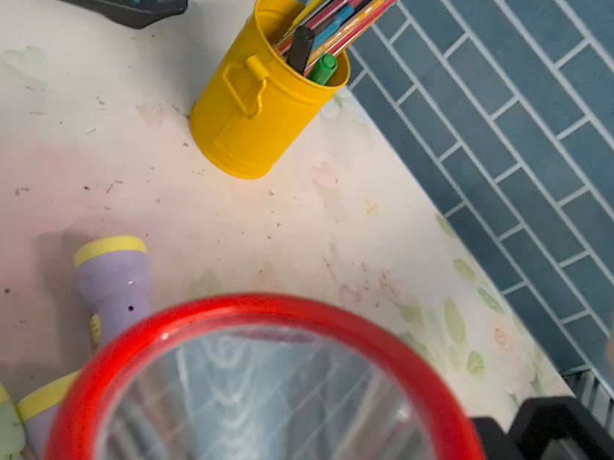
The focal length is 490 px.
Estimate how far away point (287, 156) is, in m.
0.504
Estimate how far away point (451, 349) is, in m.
0.508
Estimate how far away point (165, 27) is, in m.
0.494
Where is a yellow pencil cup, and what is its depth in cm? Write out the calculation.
Pixel: (257, 107)
Endpoints: (225, 54), (305, 125)
Size in pixels = √((305 − 225)² + (125 − 54)²) = 107 px
Real size ≈ 8.3 cm
Distance = focal length × real size ÷ size in pixels = 490 × 8.3 ÷ 107 = 38.0 cm
